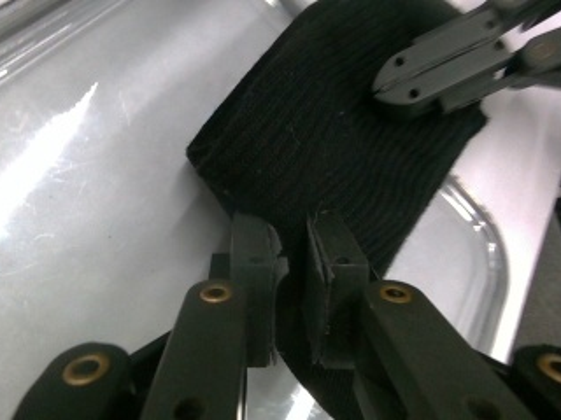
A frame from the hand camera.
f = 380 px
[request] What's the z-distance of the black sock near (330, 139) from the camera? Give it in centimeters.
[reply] 11.5 centimeters
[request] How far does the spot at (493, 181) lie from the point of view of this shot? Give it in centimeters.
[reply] 19.8 centimeters
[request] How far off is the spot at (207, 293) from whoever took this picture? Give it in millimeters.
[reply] 69 millimeters
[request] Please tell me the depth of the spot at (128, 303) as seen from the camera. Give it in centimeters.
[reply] 10.1 centimeters
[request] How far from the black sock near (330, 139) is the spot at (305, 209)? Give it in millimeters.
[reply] 27 millimeters
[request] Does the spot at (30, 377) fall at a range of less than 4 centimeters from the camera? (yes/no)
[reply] no
